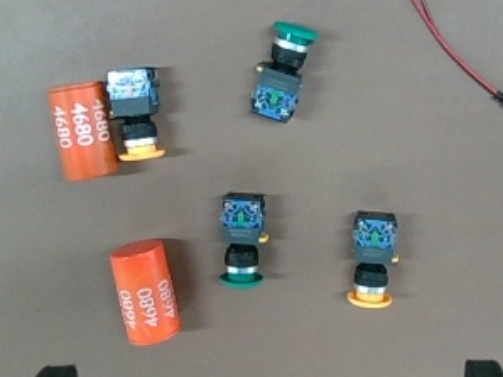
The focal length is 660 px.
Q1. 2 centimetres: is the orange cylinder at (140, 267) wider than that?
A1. Yes

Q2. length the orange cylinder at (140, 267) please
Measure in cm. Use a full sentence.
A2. The object referred to as the orange cylinder at (140, 267) is roughly 8.5 centimetres long.

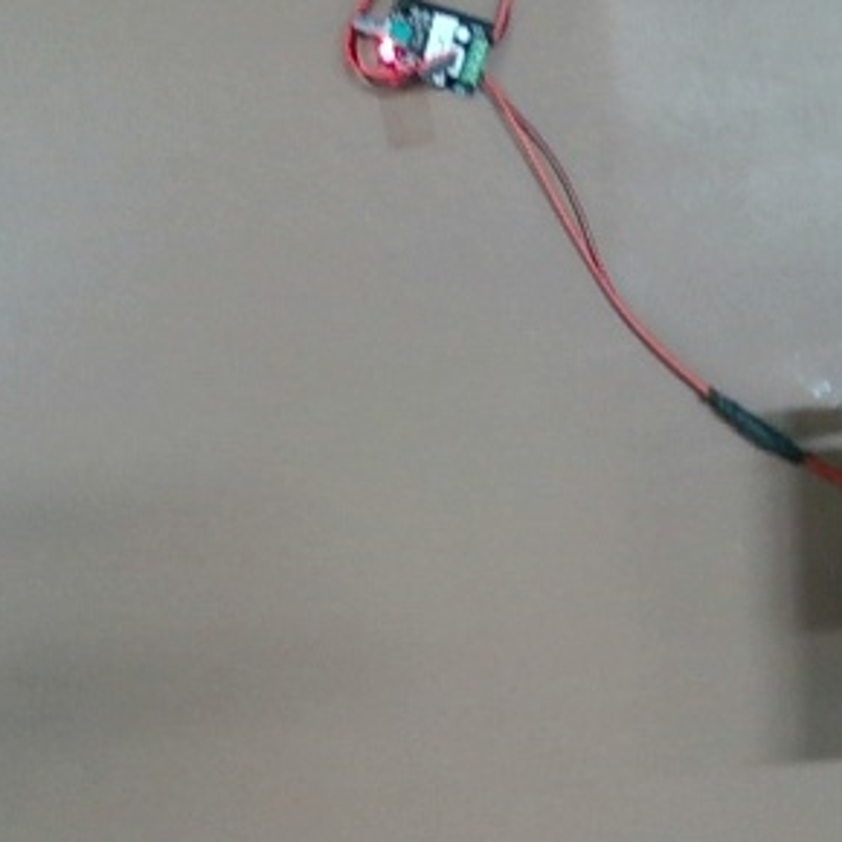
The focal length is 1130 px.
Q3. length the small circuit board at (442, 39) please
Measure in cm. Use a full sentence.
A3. The object referred to as the small circuit board at (442, 39) is roughly 4.8 centimetres long.

